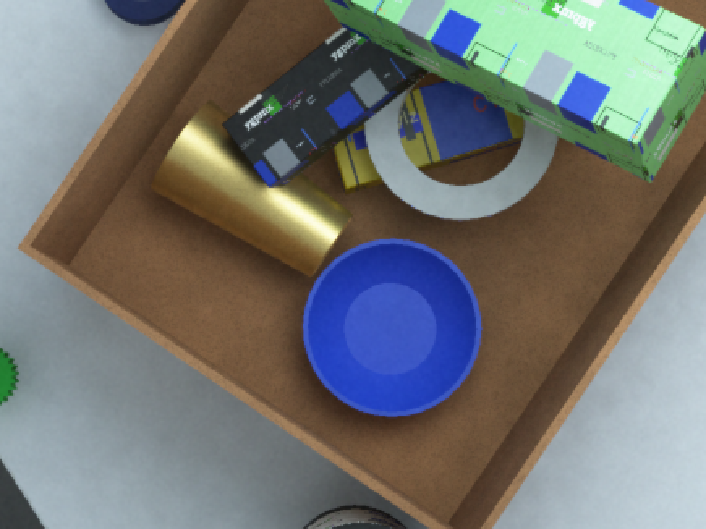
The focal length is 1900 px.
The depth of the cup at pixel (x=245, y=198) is 1144 millimetres.
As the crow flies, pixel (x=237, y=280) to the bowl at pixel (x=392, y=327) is 103 millimetres.
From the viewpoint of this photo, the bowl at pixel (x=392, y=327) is 1198 millimetres away.
